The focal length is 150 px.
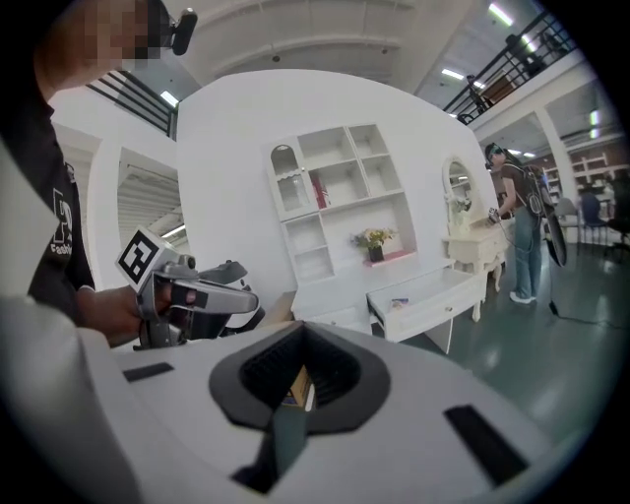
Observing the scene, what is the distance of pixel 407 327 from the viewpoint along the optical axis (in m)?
0.493

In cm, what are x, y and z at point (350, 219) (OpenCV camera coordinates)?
(36.3, -29.2, 128.3)

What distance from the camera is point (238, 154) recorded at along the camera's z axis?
126.7cm

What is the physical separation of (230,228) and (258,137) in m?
0.971

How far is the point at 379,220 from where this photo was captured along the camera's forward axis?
4.173 ft

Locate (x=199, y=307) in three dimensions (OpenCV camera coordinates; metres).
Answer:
(-0.120, 0.060, 0.134)

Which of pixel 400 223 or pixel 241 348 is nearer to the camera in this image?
pixel 241 348

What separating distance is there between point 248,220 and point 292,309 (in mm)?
946

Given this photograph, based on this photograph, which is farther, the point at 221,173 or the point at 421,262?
the point at 221,173

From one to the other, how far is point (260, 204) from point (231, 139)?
851 millimetres

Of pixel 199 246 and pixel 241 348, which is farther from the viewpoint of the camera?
pixel 199 246

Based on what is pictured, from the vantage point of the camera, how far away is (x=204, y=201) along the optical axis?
52.25 inches

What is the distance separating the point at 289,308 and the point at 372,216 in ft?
3.431

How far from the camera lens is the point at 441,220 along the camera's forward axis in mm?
1250

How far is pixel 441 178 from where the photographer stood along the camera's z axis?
120.8 centimetres

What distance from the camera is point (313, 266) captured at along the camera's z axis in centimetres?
132.4

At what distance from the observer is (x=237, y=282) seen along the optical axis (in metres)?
0.961
